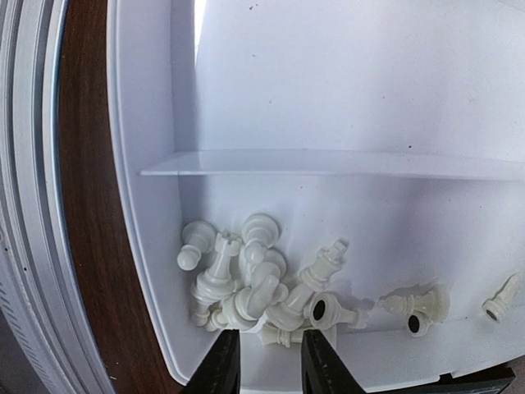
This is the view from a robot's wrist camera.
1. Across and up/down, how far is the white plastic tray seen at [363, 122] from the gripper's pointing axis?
The gripper should go 0.04 m right and 0.07 m up.
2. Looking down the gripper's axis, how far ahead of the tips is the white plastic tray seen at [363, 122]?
The white plastic tray seen at [363, 122]: 0.04 m.
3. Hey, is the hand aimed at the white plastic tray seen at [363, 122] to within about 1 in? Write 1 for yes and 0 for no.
0
